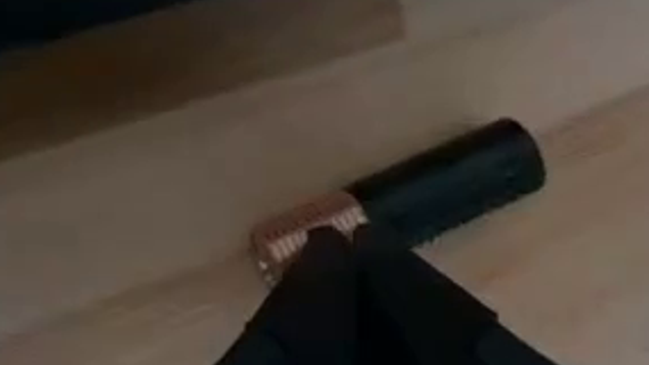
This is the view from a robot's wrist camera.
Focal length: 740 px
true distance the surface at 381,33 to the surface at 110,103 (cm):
4.4
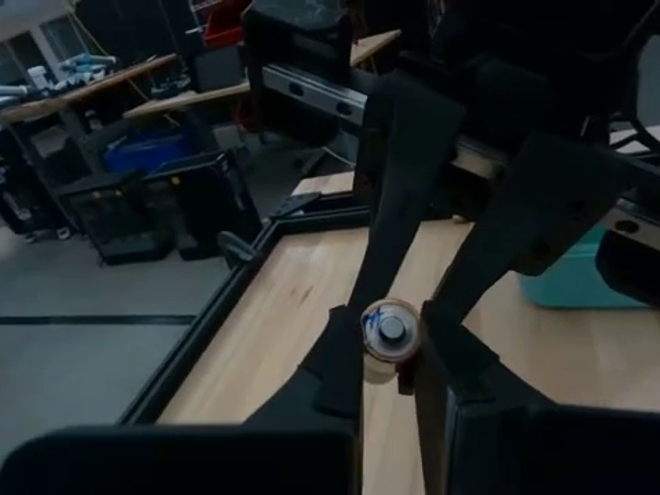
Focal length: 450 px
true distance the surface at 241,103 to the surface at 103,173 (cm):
112.0
